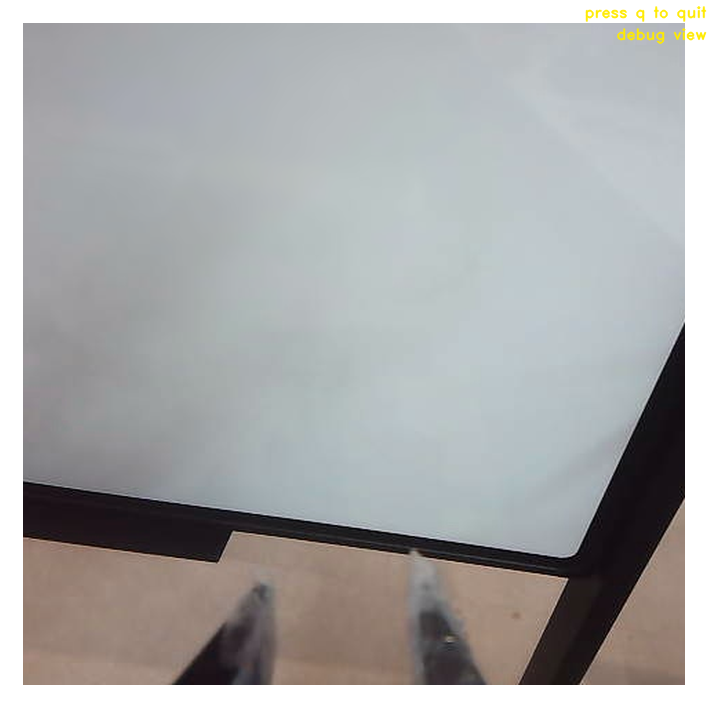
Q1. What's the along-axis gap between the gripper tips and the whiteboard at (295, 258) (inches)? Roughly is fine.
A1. 8

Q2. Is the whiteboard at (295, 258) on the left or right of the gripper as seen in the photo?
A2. left

